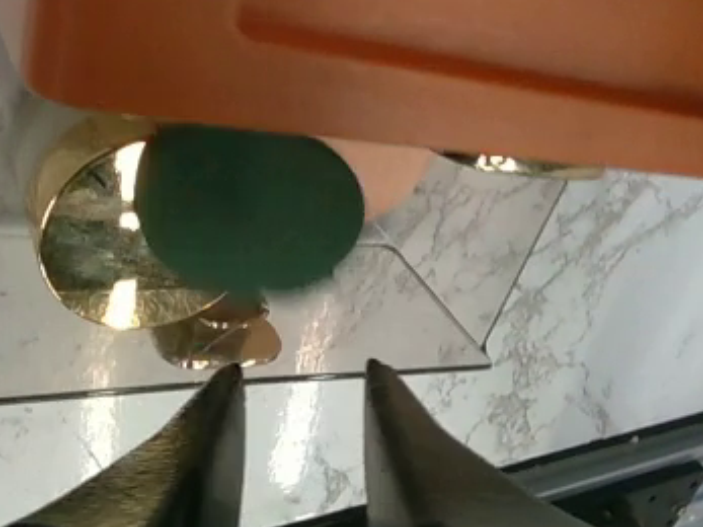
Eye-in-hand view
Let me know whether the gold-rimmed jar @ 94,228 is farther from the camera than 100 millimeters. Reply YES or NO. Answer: YES
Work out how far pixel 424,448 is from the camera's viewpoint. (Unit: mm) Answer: roughly 100 millimeters
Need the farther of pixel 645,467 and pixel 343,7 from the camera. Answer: pixel 645,467
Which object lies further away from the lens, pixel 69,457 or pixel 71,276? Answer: pixel 69,457
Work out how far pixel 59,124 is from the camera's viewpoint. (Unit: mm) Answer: roughly 187 millimeters
